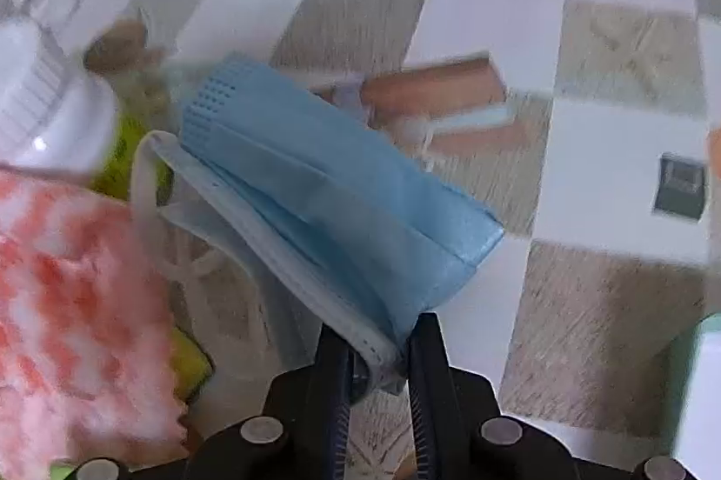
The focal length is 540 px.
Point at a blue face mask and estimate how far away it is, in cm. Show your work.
Position in the image: (337, 199)
Endpoints: (273, 272), (371, 131)
Span in pixels = √((371 - 273)² + (272 - 131)²) = 172 px
True span ≈ 4.0 cm
Distance = focal length × true span / span in pixels = 540 × 4.0 / 172 = 12.6 cm
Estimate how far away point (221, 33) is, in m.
0.27
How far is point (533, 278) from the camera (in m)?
0.18
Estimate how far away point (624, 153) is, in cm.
18.9
